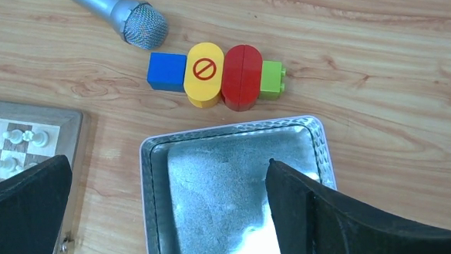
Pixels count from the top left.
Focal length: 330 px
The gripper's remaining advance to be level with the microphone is 8.6 inches.
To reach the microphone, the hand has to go left.
